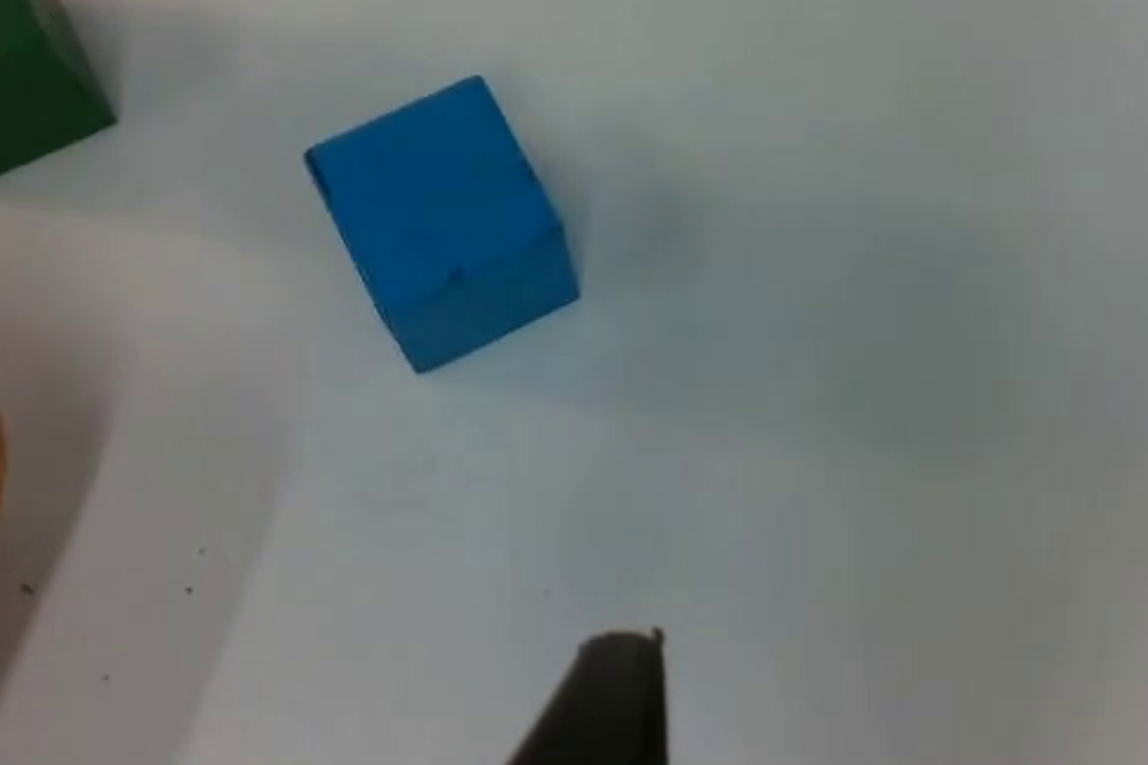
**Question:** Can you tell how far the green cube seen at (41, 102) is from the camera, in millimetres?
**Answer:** 382 millimetres

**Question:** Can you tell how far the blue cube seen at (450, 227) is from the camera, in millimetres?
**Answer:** 348 millimetres

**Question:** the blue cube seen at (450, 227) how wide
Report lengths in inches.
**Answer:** 1.9 inches

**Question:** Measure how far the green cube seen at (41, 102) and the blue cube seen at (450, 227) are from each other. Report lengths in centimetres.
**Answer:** 12.4 centimetres

